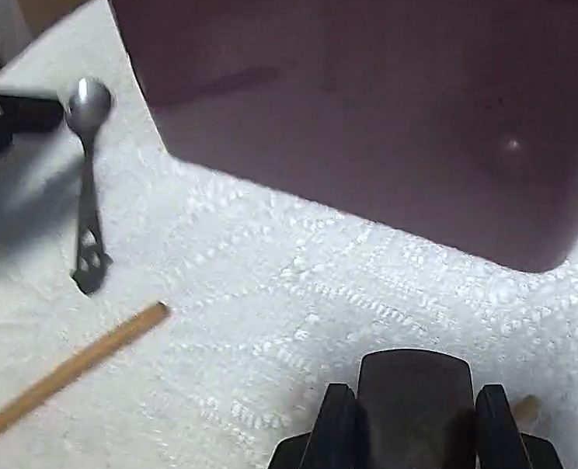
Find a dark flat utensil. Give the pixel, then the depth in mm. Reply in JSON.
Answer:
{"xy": [412, 414], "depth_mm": 106}

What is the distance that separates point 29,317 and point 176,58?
12.1cm

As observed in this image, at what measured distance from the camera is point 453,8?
9.8cm

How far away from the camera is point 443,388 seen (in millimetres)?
109

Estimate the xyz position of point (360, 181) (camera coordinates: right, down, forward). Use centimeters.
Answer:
(2.5, -1.9, 16.7)

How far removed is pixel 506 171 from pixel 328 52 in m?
0.062

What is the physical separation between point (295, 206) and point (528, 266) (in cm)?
9.3

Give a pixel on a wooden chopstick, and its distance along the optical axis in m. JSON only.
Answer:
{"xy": [19, 410], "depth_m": 0.156}

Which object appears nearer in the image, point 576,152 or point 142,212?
point 576,152

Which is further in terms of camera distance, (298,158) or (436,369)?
(298,158)

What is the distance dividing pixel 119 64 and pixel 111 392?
225mm

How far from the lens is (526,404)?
0.127 m

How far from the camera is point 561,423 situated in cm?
12.1

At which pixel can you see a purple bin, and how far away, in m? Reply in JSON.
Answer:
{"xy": [385, 88], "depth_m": 0.128}

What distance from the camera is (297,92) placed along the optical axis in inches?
5.83

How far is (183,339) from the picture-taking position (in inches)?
6.47

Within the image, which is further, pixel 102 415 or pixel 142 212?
pixel 142 212

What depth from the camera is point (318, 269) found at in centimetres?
17.2

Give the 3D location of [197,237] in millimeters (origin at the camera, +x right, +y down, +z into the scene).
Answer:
(-37, 1, 191)

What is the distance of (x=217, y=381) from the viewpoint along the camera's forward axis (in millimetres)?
153
